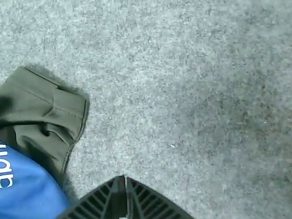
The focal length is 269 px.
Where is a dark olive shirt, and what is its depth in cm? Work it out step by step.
Position in the image: (40, 123)
Endpoints: (0, 87), (76, 141)
Span in the image = √((76 − 0)² + (141 − 87)²) = 93 px
True span ≈ 8.3 cm
Distance = focal length × true span / span in the image = 269 × 8.3 / 93 = 24.0 cm
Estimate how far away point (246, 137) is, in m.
0.214
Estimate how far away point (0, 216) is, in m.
0.201
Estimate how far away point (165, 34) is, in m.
0.230
